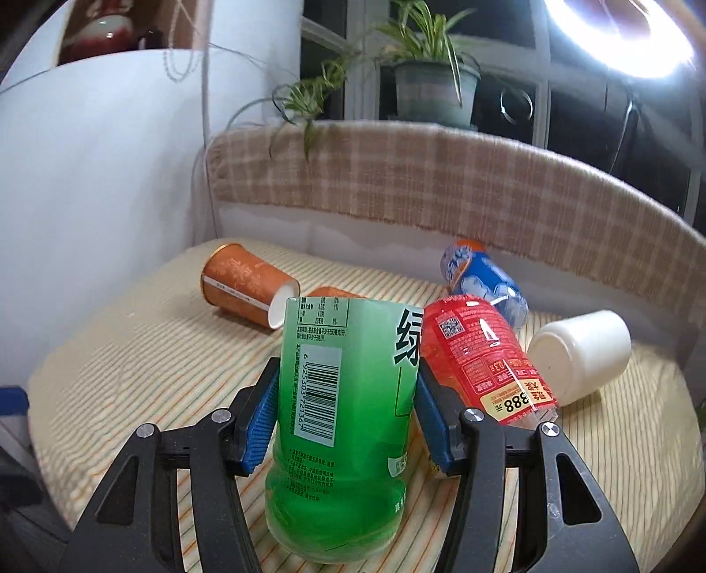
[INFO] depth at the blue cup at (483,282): 22.7 centimetres
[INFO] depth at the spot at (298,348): 9.8 centimetres
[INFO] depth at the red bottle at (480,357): 12.5 centimetres
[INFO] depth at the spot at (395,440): 9.1 centimetres
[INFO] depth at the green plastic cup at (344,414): 8.5 centimetres
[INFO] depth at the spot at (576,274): 25.3 centimetres
